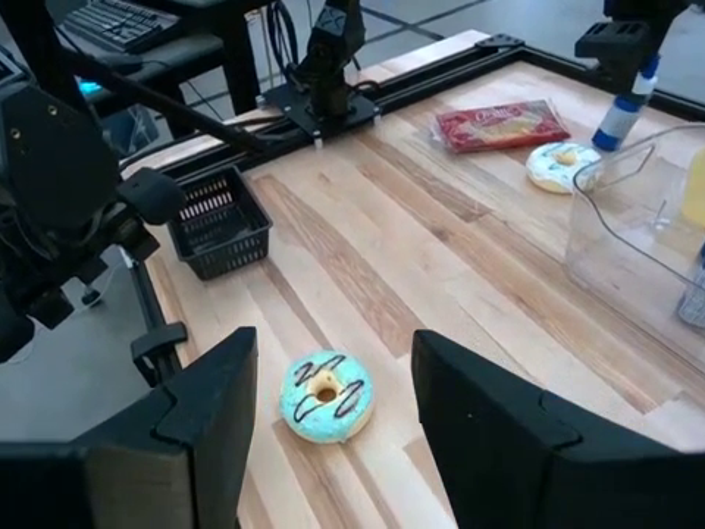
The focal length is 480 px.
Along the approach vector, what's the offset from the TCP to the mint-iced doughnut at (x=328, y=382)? About 10.2 in
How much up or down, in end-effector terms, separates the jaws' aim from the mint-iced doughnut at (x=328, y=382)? 7.3 in down
